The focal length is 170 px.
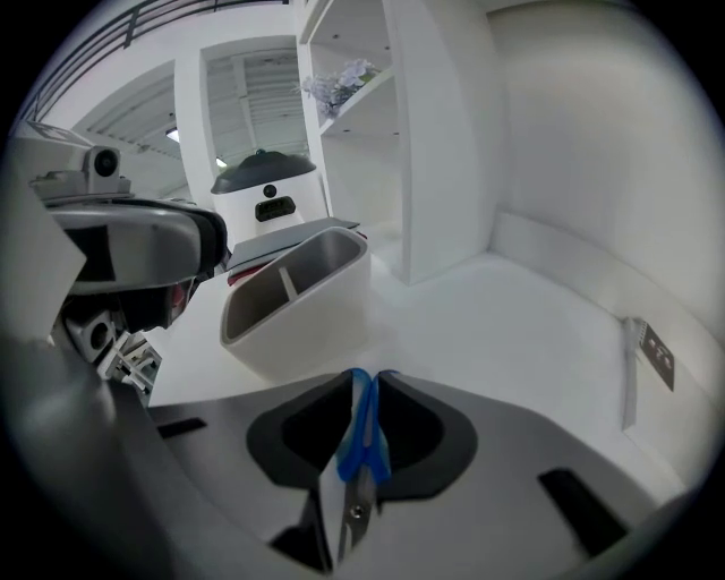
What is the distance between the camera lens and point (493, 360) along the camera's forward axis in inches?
4.99

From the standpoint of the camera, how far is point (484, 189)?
0.214 meters

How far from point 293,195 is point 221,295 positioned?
0.558 metres

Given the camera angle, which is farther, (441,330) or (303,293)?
(441,330)

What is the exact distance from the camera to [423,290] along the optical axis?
21.9 centimetres

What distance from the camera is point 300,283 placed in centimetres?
18.5

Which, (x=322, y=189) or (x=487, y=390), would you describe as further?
(x=322, y=189)

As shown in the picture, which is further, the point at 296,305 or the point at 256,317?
the point at 256,317

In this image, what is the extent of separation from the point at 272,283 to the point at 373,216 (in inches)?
13.83

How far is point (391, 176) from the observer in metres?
0.406

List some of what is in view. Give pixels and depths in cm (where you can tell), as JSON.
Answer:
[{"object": "counter", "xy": [510, 329], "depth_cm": 14.9}, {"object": "blue scissors", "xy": [363, 443]}]

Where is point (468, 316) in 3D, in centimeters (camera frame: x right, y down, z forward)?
(11.4, 2.9, 17.3)

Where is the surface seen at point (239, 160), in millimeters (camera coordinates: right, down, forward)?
(-2991, -3096, 2927)

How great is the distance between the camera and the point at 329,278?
0.108 metres

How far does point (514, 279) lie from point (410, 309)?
18.5 centimetres

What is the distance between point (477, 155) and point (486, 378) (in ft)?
0.890

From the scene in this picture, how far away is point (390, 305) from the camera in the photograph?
202 mm

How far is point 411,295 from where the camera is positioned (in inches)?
8.39
